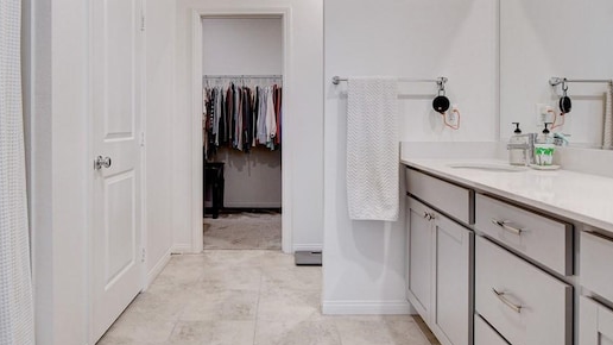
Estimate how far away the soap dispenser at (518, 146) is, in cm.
193.1
